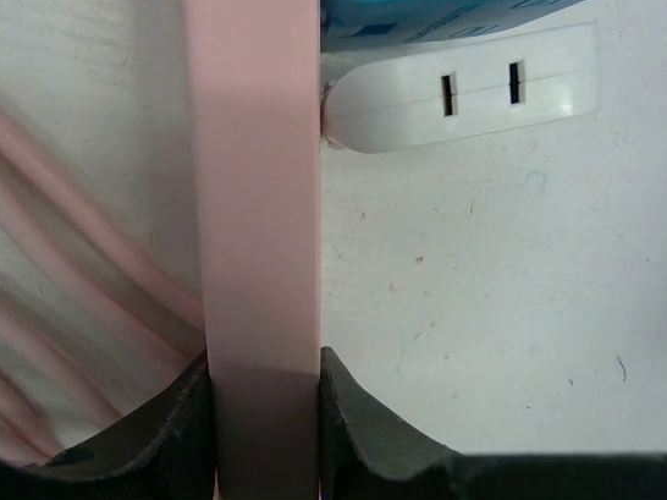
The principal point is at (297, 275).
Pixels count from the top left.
(1) Find x, y, z, in cm, such that the pink strip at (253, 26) is at the fingertip point plus (x, y, z) along the camera axes x right, y down, z forward.
Solution: (0.0, -7.0, -6.1)
(2) What are the components, in cm, of the vector that starts at the fingertips and ends at the white adapter? Use camera axes x right, y down, z forward.
Solution: (4.8, -6.0, -6.0)
